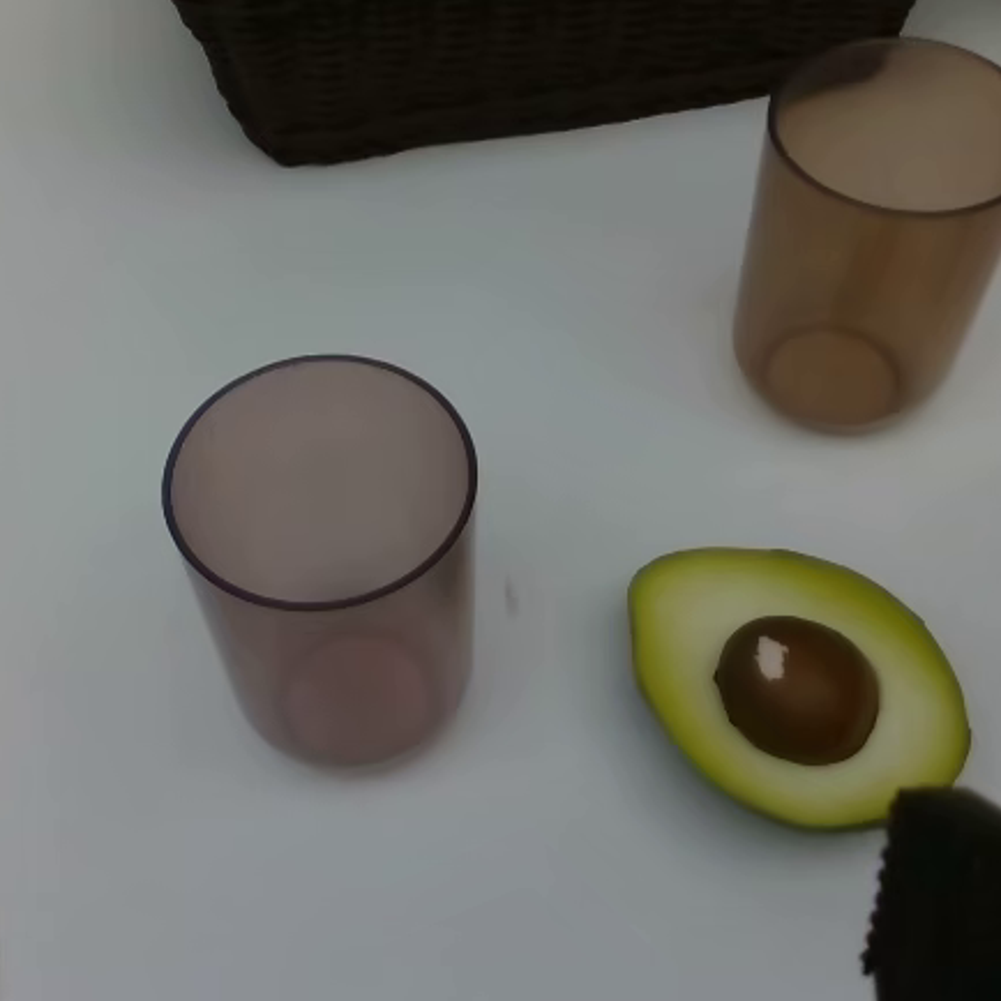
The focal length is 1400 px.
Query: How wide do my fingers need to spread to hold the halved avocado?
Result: about 0.076 m
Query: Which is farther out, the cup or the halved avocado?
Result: the cup
